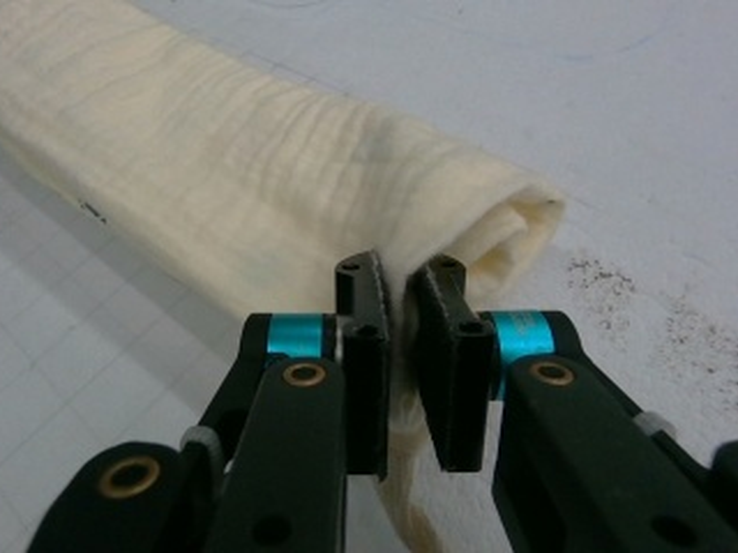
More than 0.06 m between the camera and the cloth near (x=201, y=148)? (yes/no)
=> yes
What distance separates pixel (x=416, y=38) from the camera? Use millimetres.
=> I'd estimate 213 mm.
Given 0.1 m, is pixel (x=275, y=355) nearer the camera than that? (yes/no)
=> yes
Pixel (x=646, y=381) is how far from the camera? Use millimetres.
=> Pixel (x=646, y=381) sits about 124 mm away.
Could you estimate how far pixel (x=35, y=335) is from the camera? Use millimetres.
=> 144 mm.
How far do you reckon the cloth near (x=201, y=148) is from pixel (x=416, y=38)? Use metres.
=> Around 0.118 m.
